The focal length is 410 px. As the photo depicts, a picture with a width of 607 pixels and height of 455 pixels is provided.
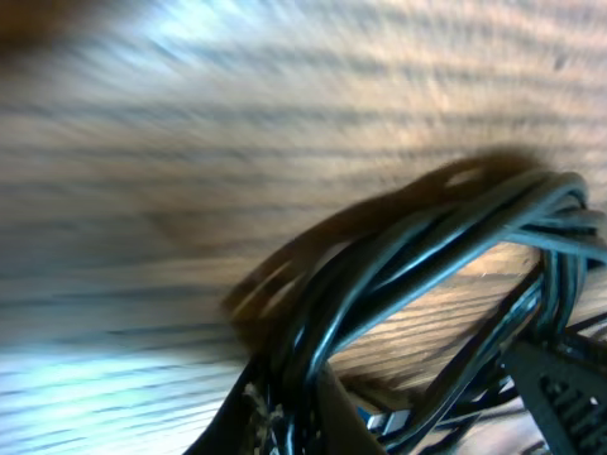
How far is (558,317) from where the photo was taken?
157 mm

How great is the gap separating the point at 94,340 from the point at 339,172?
2.04 inches

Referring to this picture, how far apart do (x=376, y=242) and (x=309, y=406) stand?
0.118ft

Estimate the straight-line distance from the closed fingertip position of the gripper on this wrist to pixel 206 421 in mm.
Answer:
29

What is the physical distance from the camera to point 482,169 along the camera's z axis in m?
0.094

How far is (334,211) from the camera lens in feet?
0.259

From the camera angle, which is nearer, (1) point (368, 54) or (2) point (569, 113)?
(1) point (368, 54)

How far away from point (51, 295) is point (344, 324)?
0.055m

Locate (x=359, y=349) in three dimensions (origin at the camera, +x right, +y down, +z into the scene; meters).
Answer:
(0.016, 0.035, 0.120)

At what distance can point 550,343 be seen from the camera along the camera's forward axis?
15.9 centimetres

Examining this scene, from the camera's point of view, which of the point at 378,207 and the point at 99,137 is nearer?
the point at 99,137

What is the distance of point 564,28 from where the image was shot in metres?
0.078

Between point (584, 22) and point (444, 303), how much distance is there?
0.081 metres

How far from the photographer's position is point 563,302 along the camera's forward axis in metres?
0.153

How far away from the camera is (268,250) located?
7.7 centimetres

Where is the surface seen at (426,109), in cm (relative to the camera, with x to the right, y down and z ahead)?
(2.2, -2.1, 7.4)

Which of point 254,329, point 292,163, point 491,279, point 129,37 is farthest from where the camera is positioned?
point 491,279

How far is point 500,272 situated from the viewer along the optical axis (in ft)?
0.442

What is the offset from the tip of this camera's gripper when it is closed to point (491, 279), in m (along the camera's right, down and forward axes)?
(0.064, -0.017, 0.040)

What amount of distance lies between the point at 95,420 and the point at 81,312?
0.033 meters

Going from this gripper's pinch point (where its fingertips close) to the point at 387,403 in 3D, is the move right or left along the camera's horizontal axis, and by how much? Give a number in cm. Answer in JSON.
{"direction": "right", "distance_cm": 3.2}

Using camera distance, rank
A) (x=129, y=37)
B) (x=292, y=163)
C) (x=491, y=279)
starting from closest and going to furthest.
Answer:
(x=129, y=37)
(x=292, y=163)
(x=491, y=279)

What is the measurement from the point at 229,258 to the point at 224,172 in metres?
0.018

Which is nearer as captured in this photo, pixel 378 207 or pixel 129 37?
pixel 129 37

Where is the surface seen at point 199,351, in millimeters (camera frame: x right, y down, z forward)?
(-22, 26, 86)

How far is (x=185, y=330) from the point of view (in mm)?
80

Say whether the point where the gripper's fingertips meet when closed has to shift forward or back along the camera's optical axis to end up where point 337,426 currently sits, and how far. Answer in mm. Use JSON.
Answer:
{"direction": "back", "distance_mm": 34}
